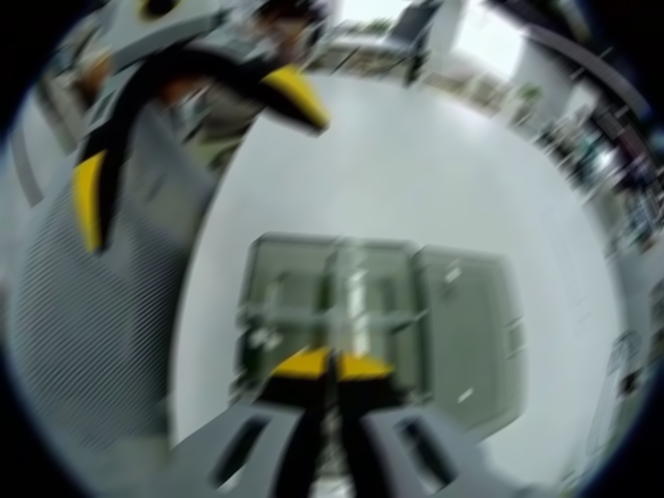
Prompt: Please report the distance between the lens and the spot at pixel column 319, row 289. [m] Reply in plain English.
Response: I'd say 0.181 m.

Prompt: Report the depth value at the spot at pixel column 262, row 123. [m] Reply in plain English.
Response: Estimated at 0.307 m.

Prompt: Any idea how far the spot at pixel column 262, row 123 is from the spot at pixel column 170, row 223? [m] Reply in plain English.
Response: approx 0.229 m

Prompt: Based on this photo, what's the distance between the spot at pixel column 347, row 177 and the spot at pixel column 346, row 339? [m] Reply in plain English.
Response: My estimate is 0.181 m.

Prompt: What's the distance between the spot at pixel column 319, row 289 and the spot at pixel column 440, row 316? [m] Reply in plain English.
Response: Looks like 0.099 m.

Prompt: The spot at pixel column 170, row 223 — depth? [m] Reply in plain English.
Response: Depth: 0.186 m.

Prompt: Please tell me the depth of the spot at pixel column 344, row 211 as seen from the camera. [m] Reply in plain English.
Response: It's about 0.223 m away.

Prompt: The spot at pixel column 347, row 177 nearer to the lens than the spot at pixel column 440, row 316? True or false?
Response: False

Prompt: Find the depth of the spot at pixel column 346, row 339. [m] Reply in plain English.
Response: It's about 0.161 m away.

